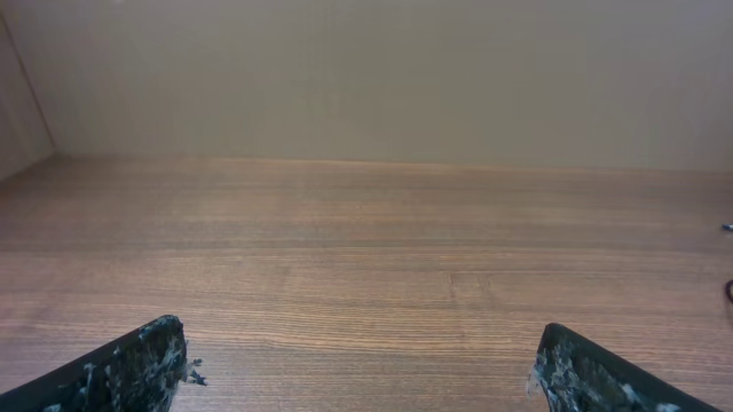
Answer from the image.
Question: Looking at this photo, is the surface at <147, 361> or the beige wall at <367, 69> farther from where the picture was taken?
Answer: the beige wall at <367, 69>

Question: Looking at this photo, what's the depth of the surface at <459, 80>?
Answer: 56.1 cm

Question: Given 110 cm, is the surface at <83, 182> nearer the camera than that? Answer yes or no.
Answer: yes

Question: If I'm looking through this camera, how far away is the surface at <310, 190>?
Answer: 53.4 cm

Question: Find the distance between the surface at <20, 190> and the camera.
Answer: 51.7 cm

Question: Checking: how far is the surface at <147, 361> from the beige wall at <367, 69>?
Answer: 53.8 cm

